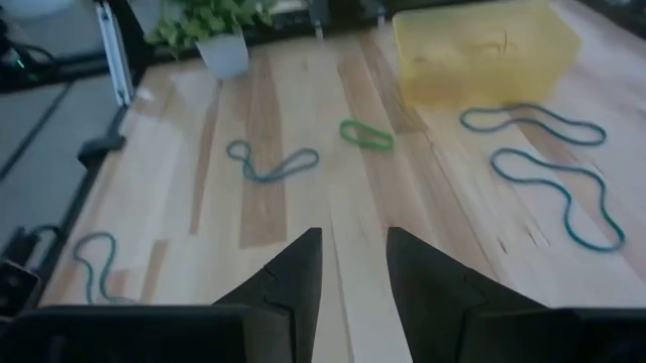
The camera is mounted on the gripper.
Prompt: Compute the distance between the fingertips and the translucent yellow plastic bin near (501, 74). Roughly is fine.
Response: The translucent yellow plastic bin is 339 mm away.

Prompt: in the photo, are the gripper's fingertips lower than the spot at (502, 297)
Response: No.

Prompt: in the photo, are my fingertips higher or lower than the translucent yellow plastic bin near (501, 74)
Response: The fingertips are lower in the photo.

